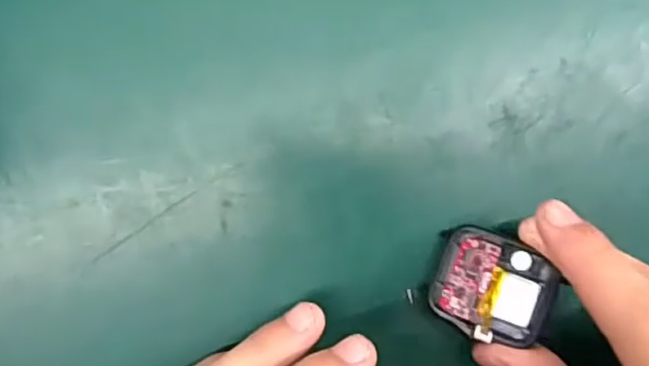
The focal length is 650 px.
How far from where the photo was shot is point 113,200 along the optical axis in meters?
0.243

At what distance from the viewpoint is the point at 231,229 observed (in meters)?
0.247

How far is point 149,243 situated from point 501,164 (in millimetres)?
136

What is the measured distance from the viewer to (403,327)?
0.250m

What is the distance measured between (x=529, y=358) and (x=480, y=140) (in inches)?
3.28

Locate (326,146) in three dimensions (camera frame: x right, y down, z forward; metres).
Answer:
(0.001, -0.013, 0.249)

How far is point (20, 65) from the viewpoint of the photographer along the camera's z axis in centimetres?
24.1

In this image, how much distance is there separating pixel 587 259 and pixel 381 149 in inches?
3.51

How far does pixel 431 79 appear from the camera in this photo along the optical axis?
0.250 meters

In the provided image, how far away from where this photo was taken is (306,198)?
0.250 m

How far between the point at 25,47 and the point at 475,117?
0.166 metres

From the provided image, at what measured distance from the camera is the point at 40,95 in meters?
0.241

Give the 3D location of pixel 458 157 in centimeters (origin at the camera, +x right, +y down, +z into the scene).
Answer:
(5.2, -1.0, 25.0)

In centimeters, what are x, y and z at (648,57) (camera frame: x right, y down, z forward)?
(12.9, -4.9, 25.1)

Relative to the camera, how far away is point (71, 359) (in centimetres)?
24.6

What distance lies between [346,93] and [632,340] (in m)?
0.132

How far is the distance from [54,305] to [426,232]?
14.0 cm

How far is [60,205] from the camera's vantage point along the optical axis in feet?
0.796
